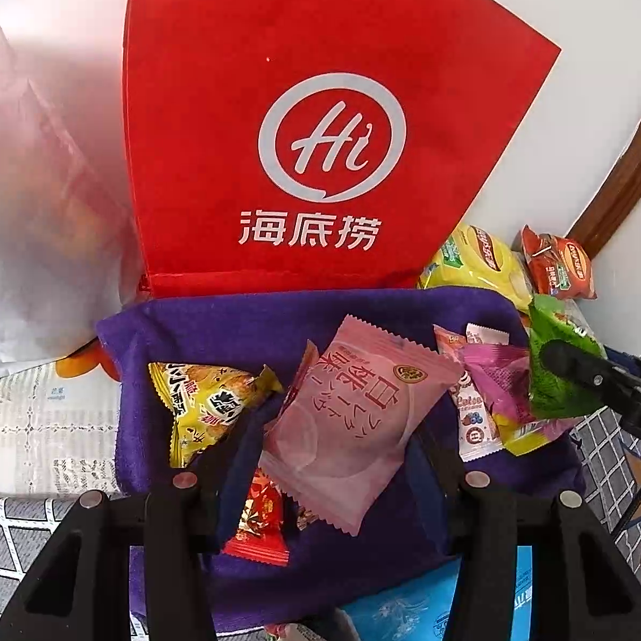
Would a ruler show the pink snack packet at (333, 450) as wider than 2.4 cm?
Yes.

camera to the pink snack packet at (333, 450) distance pls
Report lengths in cm. A rough figure will do. Tell me briefly.
Around 10 cm.

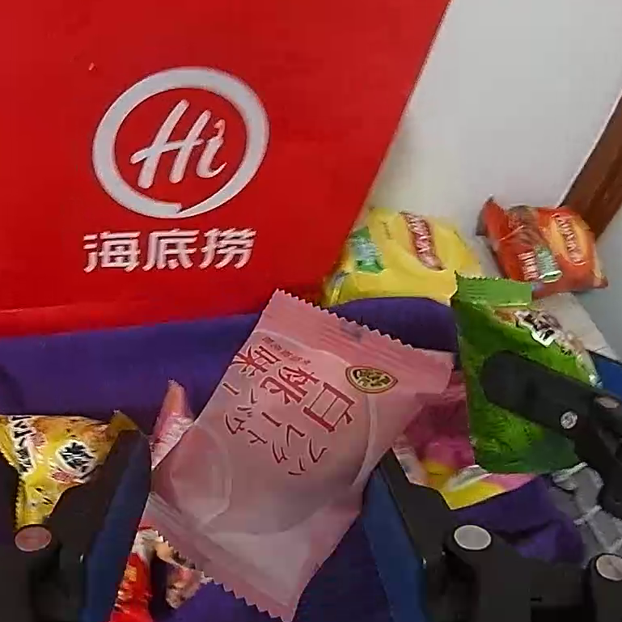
camera to the red paper bag at (175, 88) distance pls
Report lengths in cm. A rough figure will do. Tell me briefly.
Around 20 cm.

